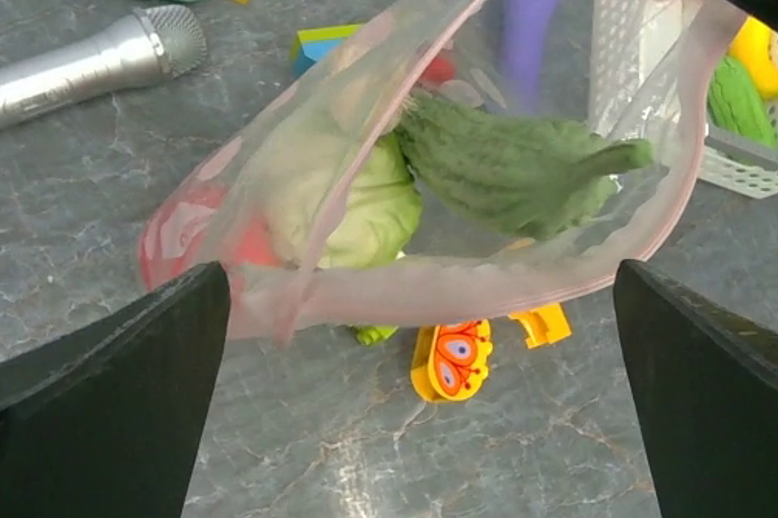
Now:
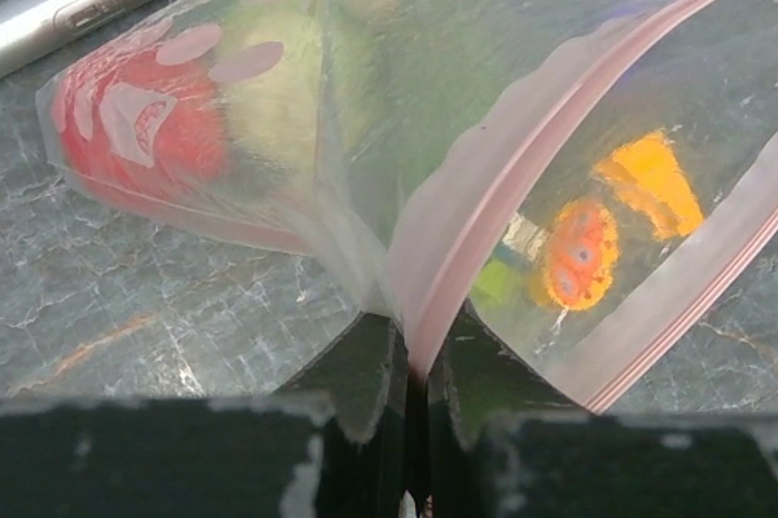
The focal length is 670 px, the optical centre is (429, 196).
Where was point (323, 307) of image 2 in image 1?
[226, 391]
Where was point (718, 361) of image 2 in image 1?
[579, 459]
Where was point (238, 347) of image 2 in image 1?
hidden
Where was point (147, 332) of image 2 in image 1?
hidden
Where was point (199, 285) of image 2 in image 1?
hidden
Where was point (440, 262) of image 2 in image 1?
moved
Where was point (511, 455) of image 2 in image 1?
on the gripper
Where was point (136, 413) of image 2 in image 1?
on the gripper
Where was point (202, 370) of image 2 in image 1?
hidden
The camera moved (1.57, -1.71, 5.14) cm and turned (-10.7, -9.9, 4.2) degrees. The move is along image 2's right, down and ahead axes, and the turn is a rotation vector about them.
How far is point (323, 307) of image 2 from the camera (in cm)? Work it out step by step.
In image 1: (226, 391)
Lens distortion: small
Without the rotation = (226, 391) rotated by (10.7, 9.9, -4.2) degrees = (362, 266)
Parallax in y = 266 - 307 = -41 px
Pixels from centre = 266 - 196 = 70 px
Depth = (focal length * move down - pixels from centre * move ahead) / parallax = (670 * (-1.71) - 70 * 5.14) / (-41) = (-1145.7 - 359.8) / (-41) = -1505.5 / (-41) = 36.7 cm
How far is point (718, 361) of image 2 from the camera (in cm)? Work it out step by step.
In image 1: (579, 459)
Lens distortion: small
Without the rotation = (579, 459) rotated by (10.7, 9.9, -4.2) degrees = (710, 318)
Parallax in y = 318 - 361 = -43 px
Pixels from centre = 318 - 196 = 122 px
Depth = (focal length * move down - pixels from centre * move ahead) / parallax = (670 * (-1.71) - 122 * 5.14) / (-43) = (-1145.7 - 627.08) / (-43) = -1772.78 / (-43) = 41.2 cm
